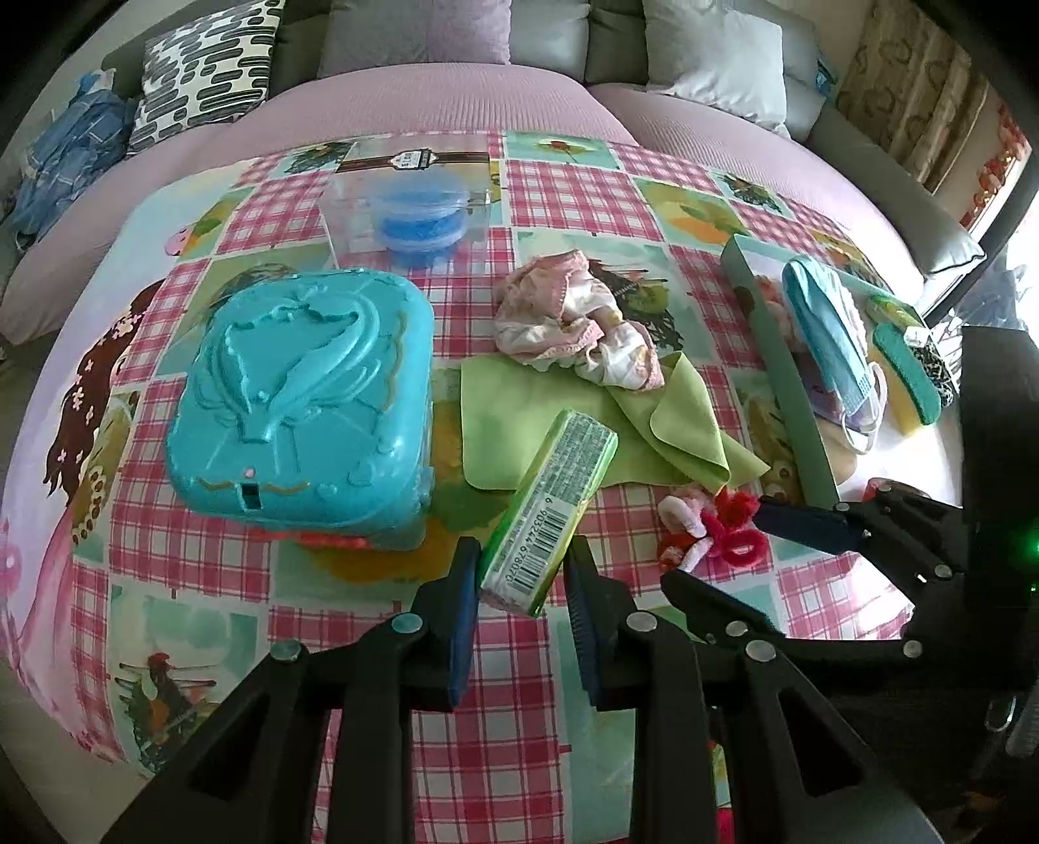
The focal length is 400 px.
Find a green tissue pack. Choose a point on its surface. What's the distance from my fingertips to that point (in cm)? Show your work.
Where the fingertips would meet: pixel (517, 550), depth: about 13.1 cm
Green tissue pack: pixel (559, 494), depth: about 11.6 cm
Ahead = object depth - fingertip depth = 11.6 - 13.1 = -1.5 cm
Right of the fingertips: about 1.2 cm
Down from the fingertips: about -2.1 cm
Distance = sqrt(ahead^2 + right^2 + down^2) = sqrt((-1.5)^2 + 1.2^2 + (-2.1)^2) = 2.8 cm
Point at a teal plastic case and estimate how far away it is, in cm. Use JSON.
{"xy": [299, 390], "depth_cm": 8.8}
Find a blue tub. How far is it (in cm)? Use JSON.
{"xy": [416, 202], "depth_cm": 18.7}
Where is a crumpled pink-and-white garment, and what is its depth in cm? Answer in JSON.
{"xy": [572, 319], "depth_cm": 18.2}
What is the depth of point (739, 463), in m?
0.183
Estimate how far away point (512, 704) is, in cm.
13.4
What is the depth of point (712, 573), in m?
0.167
